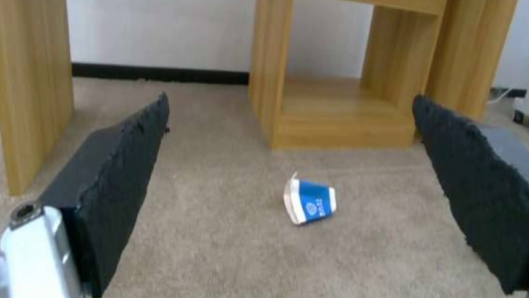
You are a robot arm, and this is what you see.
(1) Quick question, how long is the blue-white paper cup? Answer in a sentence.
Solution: At its longest, the blue-white paper cup measures roughly 12.6 centimetres.
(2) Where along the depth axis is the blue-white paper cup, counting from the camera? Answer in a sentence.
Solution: The blue-white paper cup has a depth from the camera of 72.7 centimetres.
